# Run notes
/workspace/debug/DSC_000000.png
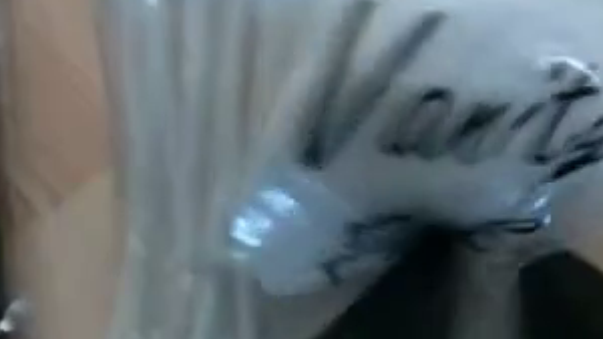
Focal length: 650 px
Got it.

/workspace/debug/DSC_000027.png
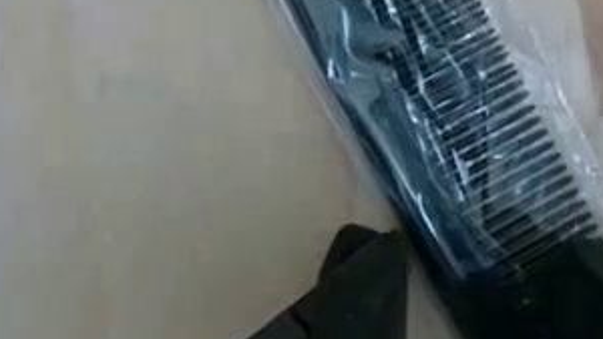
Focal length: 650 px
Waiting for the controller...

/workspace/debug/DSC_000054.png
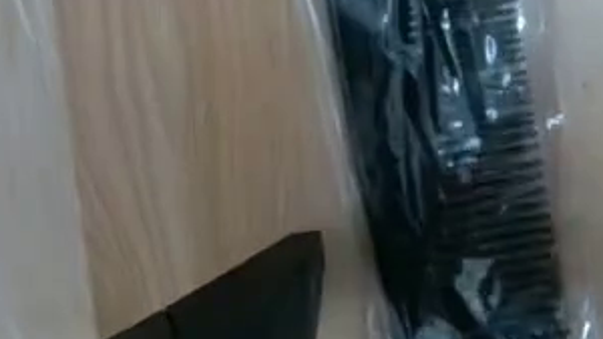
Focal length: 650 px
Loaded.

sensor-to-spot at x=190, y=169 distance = 9.9 centimetres.
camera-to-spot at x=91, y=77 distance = 9.8 centimetres.
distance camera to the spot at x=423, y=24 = 9.1 centimetres.
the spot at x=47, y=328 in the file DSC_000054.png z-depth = 10.6 centimetres.
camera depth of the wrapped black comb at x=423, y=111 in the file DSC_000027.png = 10.6 centimetres.
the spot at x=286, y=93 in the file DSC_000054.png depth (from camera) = 9.6 centimetres.
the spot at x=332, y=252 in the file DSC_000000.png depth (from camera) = 10.6 centimetres.
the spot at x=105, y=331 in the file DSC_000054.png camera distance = 10.6 centimetres.
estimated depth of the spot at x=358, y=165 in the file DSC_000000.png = 10.0 centimetres.
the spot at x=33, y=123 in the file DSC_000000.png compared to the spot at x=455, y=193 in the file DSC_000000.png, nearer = The spot at x=455, y=193 in the file DSC_000000.png.
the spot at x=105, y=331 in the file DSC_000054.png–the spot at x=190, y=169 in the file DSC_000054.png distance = 2.8 centimetres.
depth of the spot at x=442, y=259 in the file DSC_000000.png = 9.2 centimetres.
